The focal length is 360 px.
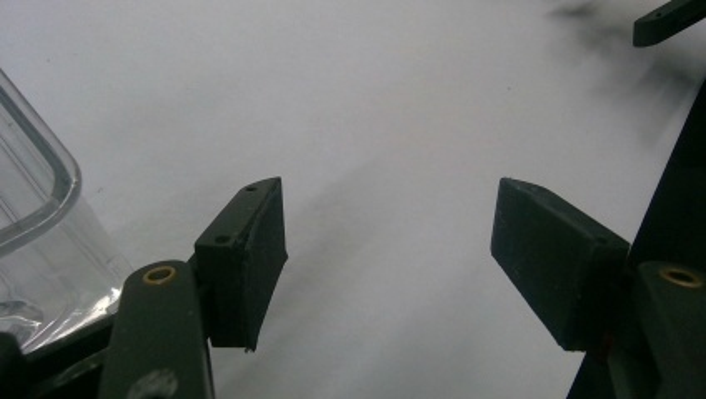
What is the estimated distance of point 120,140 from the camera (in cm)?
14.5

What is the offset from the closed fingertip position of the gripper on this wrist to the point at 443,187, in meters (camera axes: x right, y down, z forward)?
(0.036, -0.008, 0.070)

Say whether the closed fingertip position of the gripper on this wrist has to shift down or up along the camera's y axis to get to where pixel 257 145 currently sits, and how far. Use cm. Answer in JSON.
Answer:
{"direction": "up", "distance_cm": 2.6}

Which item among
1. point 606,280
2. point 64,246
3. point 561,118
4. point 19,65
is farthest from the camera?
point 561,118

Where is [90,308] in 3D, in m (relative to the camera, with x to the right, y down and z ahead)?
(-0.073, 0.030, 0.100)

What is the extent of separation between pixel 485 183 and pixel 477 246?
0.038 metres

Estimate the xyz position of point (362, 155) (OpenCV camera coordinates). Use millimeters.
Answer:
(4, -22, 176)

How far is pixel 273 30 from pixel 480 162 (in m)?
0.133

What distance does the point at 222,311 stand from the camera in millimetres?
71

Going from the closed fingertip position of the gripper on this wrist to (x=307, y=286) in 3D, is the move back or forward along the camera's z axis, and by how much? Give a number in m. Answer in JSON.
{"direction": "forward", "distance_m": 0.029}

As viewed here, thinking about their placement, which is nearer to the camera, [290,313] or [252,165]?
[290,313]

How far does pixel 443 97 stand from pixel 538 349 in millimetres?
140

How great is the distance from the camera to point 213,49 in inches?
6.98

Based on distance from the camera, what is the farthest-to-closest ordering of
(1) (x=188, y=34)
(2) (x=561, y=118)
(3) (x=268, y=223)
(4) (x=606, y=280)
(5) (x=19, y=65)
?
(2) (x=561, y=118)
(1) (x=188, y=34)
(5) (x=19, y=65)
(3) (x=268, y=223)
(4) (x=606, y=280)

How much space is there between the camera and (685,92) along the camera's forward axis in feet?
0.989

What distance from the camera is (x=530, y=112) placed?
0.754 feet

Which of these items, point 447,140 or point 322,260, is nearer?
point 322,260

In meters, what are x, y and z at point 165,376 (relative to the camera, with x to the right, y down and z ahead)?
(-0.024, 0.023, 0.047)

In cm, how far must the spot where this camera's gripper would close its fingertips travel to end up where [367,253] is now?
4.7

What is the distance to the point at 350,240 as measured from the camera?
154mm

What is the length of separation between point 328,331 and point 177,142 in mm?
99

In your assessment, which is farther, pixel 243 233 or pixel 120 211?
pixel 120 211

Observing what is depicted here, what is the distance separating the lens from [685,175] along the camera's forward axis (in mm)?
243

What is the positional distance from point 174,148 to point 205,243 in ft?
0.320

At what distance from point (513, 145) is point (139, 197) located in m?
0.193

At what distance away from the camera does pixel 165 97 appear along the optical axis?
15.9 centimetres

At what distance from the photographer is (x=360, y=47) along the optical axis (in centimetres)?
20.8
